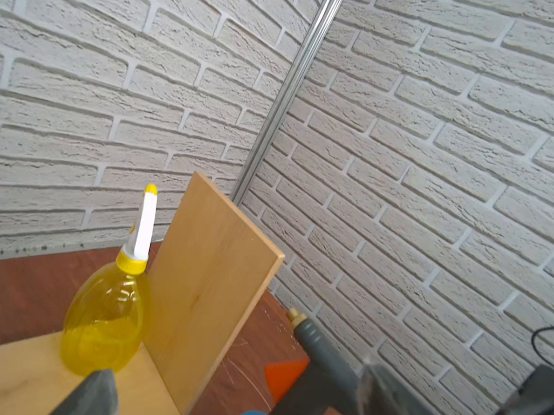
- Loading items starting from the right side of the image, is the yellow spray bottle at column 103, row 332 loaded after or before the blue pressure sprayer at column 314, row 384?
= after
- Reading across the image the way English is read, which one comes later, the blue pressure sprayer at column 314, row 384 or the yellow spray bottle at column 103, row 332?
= the blue pressure sprayer
